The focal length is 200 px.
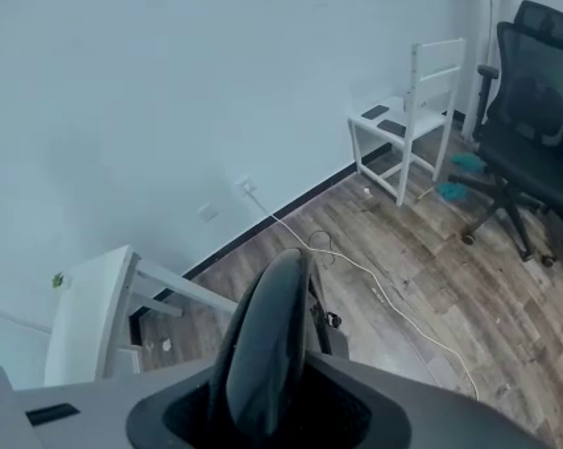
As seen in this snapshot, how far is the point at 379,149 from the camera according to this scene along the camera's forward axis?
1.331 metres

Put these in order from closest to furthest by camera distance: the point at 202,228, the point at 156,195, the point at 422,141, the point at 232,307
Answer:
the point at 156,195
the point at 232,307
the point at 202,228
the point at 422,141

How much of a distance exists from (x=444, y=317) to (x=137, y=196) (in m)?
1.570

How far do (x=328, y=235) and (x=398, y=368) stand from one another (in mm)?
792

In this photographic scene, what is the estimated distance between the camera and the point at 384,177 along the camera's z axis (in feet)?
3.961

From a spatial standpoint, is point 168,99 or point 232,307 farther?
point 232,307

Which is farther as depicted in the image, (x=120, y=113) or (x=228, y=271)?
(x=228, y=271)

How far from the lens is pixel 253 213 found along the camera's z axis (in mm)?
1235

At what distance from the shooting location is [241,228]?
4.161 ft

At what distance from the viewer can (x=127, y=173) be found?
2.430 ft

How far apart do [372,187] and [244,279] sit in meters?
1.027

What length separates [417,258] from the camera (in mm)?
921

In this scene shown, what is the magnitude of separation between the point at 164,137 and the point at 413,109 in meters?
1.011

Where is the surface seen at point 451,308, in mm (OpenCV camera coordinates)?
(819, 373, 729)

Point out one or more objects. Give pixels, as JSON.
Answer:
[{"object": "thin black chair panel", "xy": [265, 304]}]

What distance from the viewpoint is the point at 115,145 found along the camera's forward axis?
649 millimetres

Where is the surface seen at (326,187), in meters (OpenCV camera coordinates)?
(0.306, -0.256, 1.353)

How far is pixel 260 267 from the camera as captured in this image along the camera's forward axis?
1206mm
